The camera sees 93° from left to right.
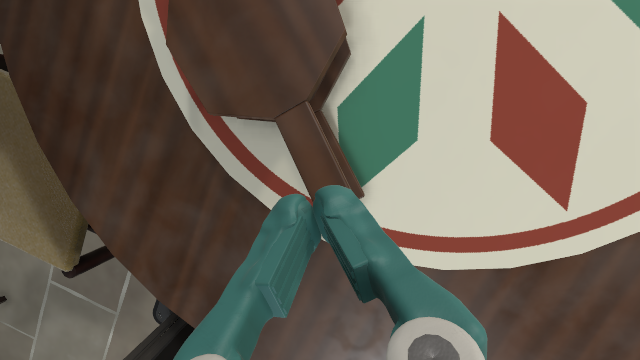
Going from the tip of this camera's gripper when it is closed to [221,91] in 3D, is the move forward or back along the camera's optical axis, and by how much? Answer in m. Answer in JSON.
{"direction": "forward", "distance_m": 0.110}

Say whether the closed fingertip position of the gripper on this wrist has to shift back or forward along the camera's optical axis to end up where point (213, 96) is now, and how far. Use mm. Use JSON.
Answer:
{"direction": "forward", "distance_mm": 112}

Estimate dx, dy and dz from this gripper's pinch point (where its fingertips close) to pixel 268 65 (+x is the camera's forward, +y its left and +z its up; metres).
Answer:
(0.102, 0.037, 0.097)

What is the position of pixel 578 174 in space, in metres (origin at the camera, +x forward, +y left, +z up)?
(0.260, -0.221, 0.005)

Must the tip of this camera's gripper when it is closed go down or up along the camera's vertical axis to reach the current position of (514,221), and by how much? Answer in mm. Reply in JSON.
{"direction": "down", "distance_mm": 25}

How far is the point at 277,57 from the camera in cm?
22.3

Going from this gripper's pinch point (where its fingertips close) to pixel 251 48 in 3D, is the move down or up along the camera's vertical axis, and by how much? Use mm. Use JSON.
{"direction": "up", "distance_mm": 111}

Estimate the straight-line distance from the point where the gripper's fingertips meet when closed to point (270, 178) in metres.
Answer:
0.186

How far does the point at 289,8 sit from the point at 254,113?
0.263ft

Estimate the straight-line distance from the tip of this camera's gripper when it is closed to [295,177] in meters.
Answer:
0.177

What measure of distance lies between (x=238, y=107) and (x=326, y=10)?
0.094 metres

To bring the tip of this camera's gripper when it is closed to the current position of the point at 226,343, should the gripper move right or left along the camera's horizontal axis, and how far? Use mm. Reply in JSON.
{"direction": "left", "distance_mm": 22}

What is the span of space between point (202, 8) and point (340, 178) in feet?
0.570

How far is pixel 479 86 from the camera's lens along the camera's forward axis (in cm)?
26.1

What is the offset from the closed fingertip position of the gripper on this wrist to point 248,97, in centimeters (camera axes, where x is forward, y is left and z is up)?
(10.5, 5.2, 7.4)

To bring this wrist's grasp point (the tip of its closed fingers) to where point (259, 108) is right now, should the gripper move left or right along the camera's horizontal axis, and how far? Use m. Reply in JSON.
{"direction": "left", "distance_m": 0.044}

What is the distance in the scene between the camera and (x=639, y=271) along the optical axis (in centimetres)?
26.6

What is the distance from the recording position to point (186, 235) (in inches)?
12.80

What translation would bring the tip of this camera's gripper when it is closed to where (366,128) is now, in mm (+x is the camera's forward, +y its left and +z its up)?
(158, -44, 60)

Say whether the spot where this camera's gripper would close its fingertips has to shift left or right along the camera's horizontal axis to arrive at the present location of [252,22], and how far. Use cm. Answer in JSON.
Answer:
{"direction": "left", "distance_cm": 5.0}
